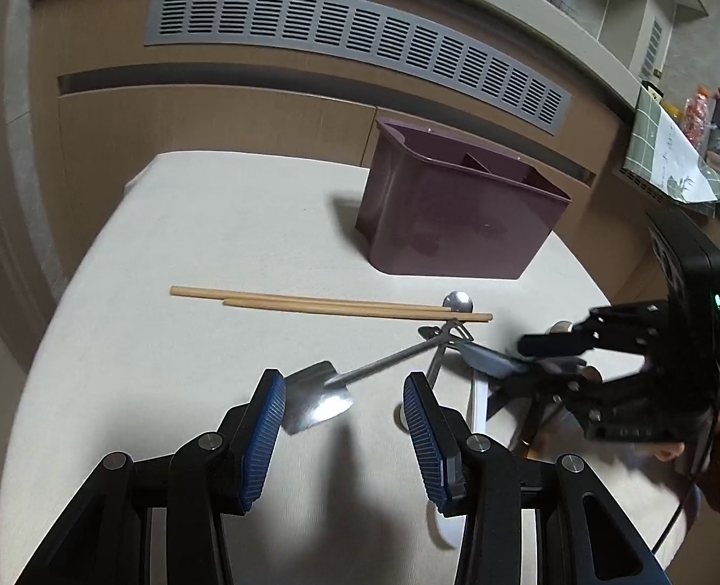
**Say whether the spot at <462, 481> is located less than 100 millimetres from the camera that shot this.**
Yes

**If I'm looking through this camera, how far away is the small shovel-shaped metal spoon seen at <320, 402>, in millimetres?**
From the lens, the small shovel-shaped metal spoon seen at <320, 402> is about 172 millimetres away.

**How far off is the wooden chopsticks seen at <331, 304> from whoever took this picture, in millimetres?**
The estimated depth of the wooden chopsticks seen at <331, 304> from the camera is 225 millimetres.

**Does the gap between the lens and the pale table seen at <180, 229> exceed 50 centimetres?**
No

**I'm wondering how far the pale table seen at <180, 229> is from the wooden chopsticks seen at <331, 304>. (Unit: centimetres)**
A straight line from the wooden chopsticks seen at <331, 304> to the pale table seen at <180, 229> would be 14.4 centimetres long.

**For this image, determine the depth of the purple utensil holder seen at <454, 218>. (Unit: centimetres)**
Measured from the camera, the purple utensil holder seen at <454, 218> is 24.1 centimetres away.

